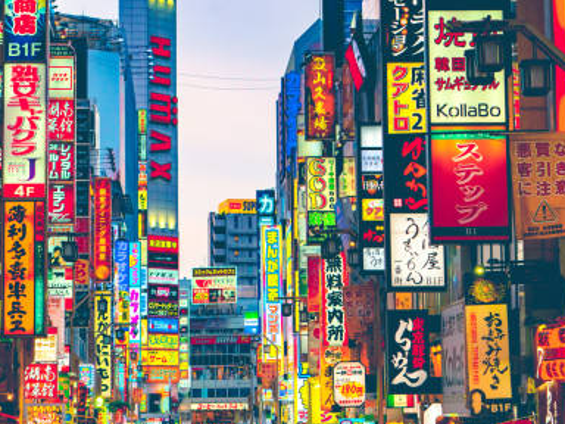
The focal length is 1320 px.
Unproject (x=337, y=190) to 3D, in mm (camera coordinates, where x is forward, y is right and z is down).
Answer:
(56723, 2357, -915)

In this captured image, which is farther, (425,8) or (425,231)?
(425,231)

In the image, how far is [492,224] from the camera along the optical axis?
80.8 feet

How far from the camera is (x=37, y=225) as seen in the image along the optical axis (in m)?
45.9

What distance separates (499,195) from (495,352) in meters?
3.86

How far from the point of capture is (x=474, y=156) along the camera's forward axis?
25.0 metres

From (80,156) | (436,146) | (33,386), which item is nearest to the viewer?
(436,146)

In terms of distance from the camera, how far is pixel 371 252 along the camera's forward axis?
40.2 meters

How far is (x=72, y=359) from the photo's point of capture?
227 feet

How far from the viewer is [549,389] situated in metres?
26.8

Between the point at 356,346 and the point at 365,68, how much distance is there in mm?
13590

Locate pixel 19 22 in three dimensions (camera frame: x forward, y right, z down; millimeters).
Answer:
(38629, -7751, -5582)

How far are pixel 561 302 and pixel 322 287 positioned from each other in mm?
27001

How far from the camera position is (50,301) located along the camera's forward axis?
6311 cm

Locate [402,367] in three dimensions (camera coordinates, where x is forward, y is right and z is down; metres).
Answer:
(35.00, 3.14, 4.07)

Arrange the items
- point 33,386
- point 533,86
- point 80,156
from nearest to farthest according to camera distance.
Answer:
point 533,86, point 33,386, point 80,156

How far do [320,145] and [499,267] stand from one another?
42957mm

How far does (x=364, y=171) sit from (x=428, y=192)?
1616cm

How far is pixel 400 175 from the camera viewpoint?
32404mm

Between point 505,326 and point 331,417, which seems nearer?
point 505,326

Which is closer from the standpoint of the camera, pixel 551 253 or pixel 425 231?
pixel 551 253

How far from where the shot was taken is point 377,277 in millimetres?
48150

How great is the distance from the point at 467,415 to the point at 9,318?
51.3 feet
